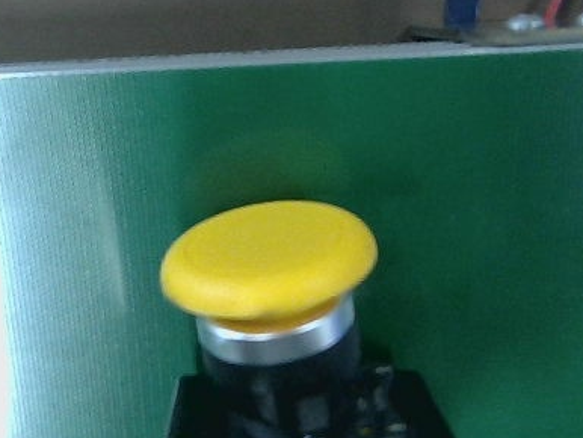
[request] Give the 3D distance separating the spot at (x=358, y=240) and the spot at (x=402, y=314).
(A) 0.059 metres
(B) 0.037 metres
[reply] B
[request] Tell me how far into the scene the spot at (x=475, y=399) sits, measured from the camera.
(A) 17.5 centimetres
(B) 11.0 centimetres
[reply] A
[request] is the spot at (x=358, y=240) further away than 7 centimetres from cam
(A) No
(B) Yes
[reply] B
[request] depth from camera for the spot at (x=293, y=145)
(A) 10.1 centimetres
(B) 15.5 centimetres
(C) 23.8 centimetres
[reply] B
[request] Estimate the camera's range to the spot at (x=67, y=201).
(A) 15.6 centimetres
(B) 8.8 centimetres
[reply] A
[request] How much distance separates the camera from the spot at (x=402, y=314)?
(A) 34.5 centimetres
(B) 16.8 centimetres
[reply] B
